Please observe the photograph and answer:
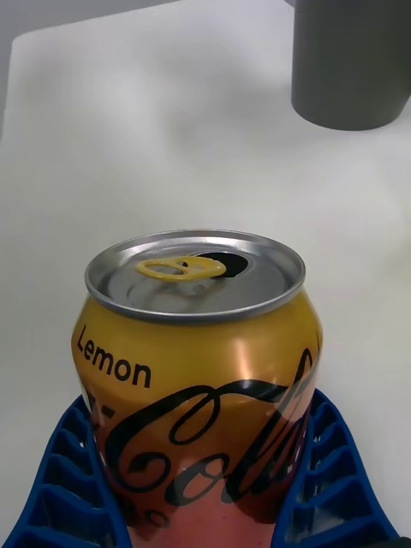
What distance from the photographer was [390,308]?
294mm

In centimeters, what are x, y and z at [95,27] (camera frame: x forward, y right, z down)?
(76.6, -24.6, -57.4)

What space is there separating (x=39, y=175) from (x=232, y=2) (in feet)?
2.260

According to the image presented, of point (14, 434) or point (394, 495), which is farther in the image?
point (14, 434)

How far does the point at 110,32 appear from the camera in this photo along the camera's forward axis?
0.742 metres

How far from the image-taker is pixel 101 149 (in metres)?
0.471

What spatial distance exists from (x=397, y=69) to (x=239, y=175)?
0.216m

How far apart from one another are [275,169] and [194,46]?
1.379ft

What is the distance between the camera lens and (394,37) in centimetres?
35.5

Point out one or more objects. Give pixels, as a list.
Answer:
- can (202,378)

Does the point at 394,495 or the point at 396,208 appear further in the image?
the point at 396,208

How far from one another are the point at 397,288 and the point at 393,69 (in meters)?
0.266

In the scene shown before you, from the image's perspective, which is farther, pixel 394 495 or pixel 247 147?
pixel 247 147

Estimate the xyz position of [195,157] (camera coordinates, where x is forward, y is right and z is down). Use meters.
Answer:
(0.447, -0.009, -0.159)

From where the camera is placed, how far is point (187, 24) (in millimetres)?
739

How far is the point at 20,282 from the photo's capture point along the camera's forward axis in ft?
1.120

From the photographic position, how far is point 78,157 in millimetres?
464

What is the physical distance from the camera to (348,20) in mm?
354
